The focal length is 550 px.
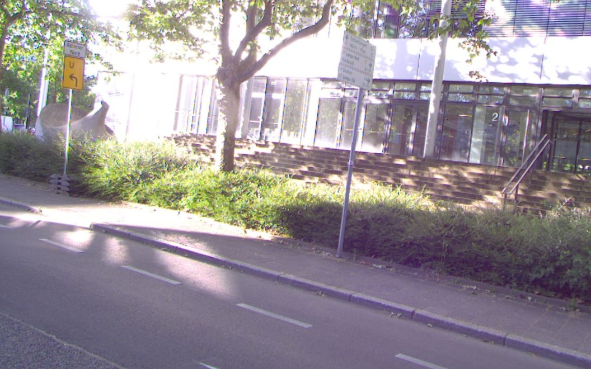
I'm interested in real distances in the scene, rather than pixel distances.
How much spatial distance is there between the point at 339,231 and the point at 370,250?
70 centimetres

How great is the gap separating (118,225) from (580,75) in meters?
16.4

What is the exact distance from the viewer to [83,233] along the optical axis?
9.52m

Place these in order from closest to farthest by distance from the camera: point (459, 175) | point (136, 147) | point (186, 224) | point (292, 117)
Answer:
point (186, 224) → point (136, 147) → point (459, 175) → point (292, 117)

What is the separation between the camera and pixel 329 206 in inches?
400

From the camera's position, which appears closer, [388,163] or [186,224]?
[186,224]

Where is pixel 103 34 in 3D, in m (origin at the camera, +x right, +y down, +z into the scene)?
(-6.83, -5.19, 20.39)

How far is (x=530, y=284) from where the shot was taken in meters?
7.72

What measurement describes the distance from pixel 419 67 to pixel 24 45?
14637 millimetres

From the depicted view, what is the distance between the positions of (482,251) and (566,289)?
127 cm

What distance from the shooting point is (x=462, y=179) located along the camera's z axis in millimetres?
16171

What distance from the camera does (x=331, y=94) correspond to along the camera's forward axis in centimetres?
2623

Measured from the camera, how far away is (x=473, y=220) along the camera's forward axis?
906cm

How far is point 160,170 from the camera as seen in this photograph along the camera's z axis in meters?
13.5

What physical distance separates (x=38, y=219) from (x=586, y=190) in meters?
13.2

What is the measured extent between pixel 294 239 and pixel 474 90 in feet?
62.0

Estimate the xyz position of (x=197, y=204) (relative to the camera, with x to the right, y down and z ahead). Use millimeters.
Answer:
(-2003, 402, 11624)

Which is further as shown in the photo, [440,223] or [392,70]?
[392,70]

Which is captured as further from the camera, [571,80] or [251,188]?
[571,80]

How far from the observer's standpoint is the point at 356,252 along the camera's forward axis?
9.27 metres

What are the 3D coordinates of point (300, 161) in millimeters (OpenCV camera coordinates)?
(209, -807, 19712)

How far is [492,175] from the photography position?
641 inches

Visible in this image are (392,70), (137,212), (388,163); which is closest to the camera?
(137,212)
